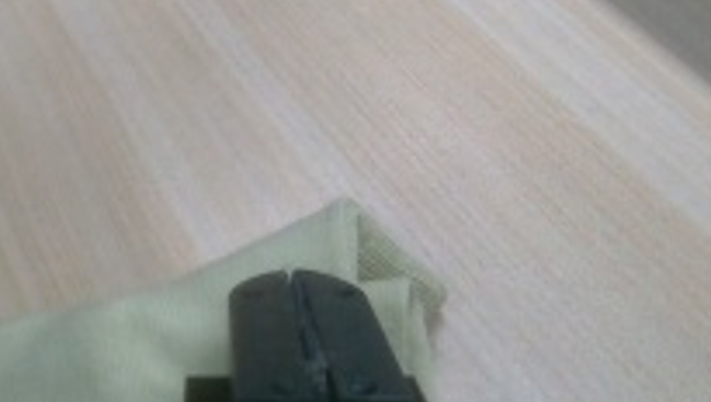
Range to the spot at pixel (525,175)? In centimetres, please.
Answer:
About 15.8 cm
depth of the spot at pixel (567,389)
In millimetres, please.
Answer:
About 130 mm
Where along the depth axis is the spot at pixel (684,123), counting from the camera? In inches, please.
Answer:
About 6.5 in
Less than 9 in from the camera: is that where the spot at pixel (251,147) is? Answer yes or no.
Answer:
Yes
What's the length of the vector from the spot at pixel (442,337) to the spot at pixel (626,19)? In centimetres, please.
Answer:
About 9.1 cm
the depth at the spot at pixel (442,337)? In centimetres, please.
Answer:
About 13.5 cm
